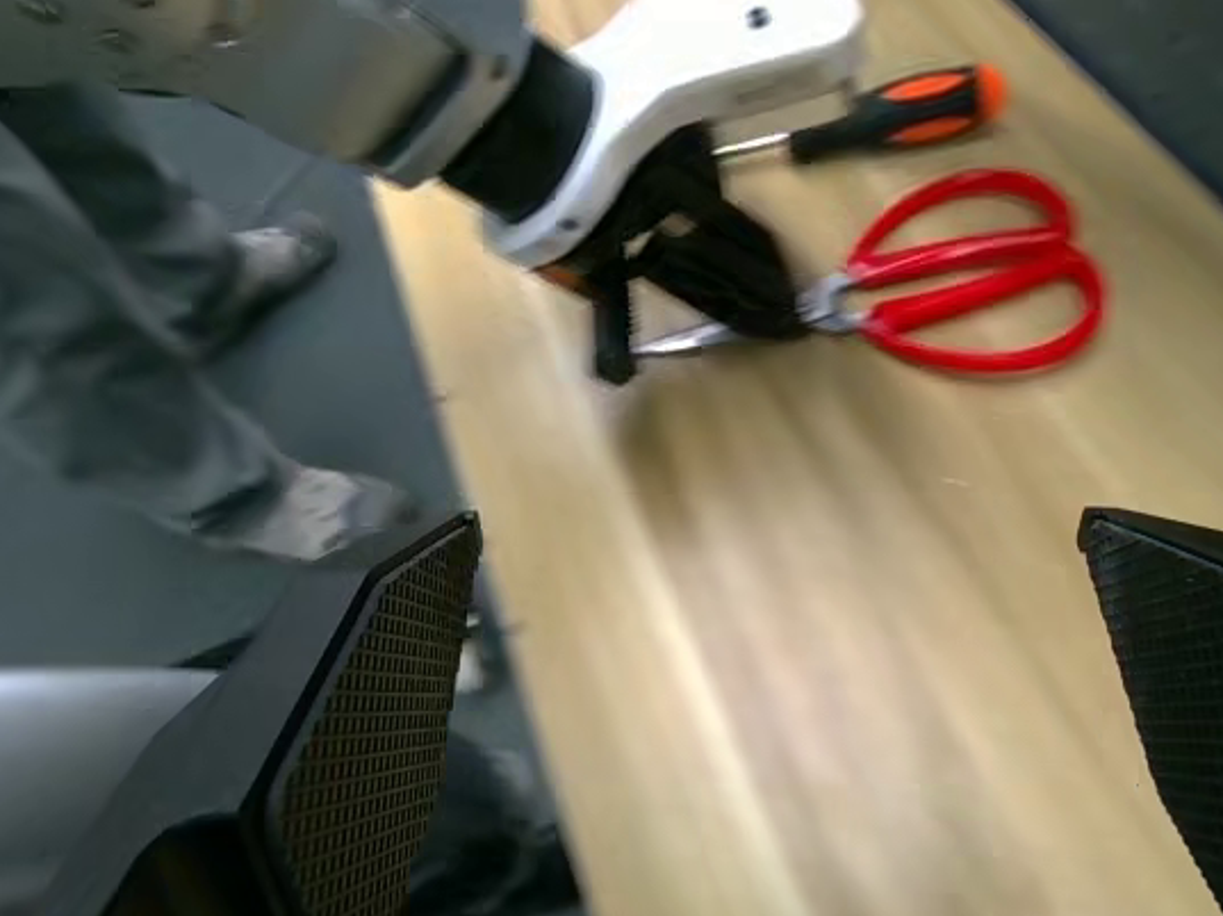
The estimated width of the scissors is 8.8 cm.
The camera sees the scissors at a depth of 32.2 cm.
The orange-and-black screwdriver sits 34.7 cm from the camera.
